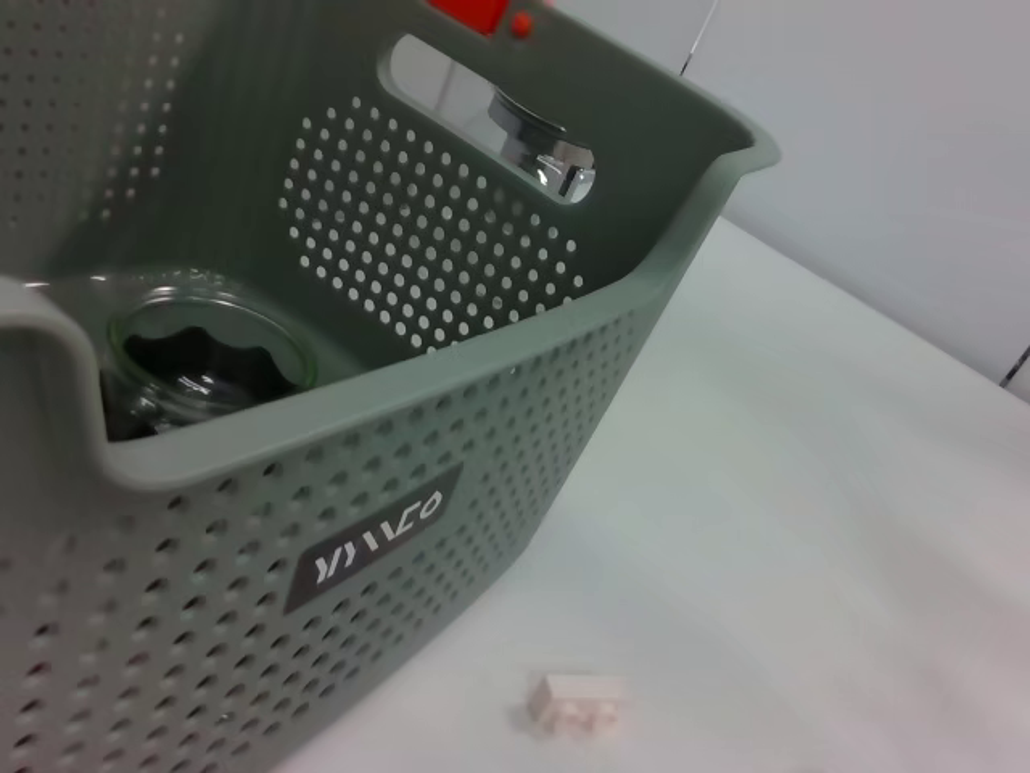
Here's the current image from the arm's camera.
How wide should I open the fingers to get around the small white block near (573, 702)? 0.021 m
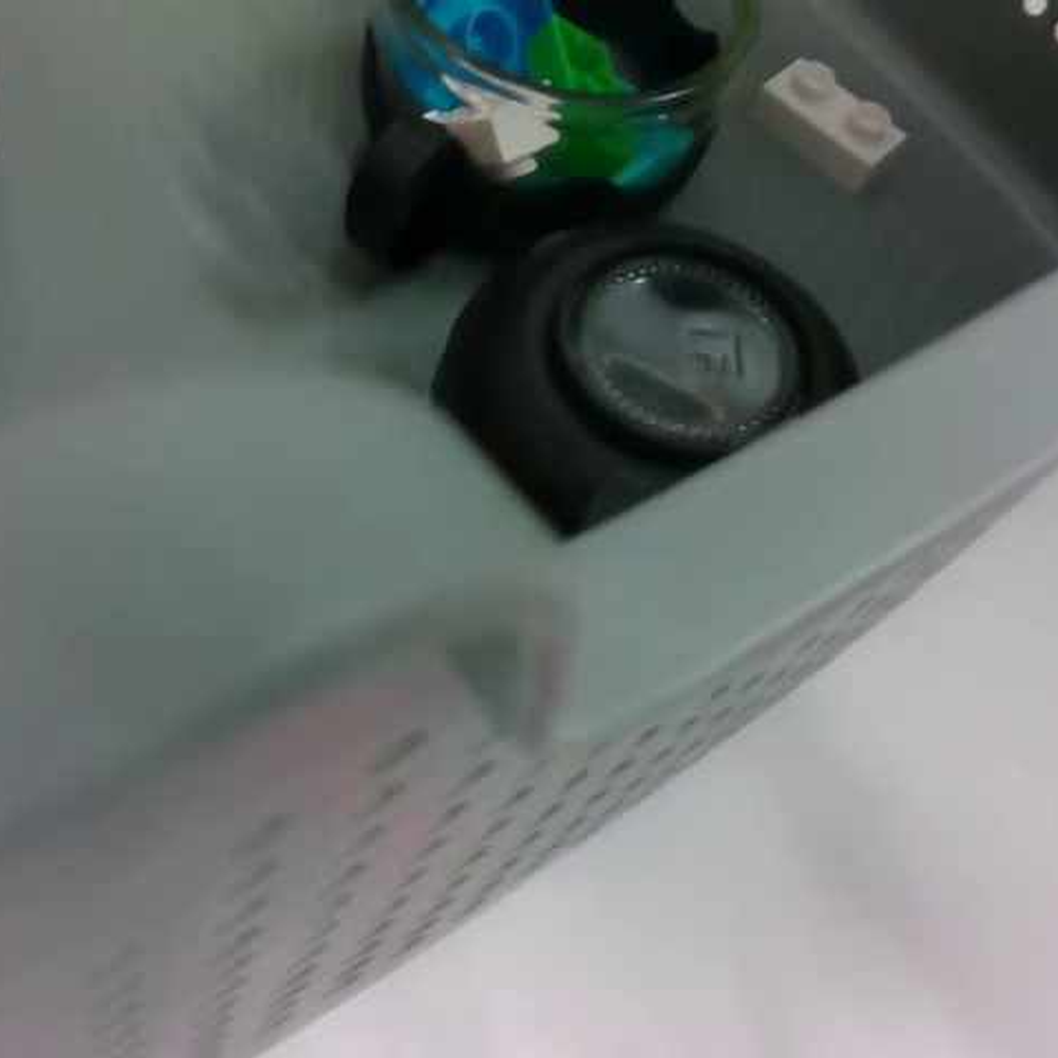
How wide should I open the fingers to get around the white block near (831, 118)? 0.019 m
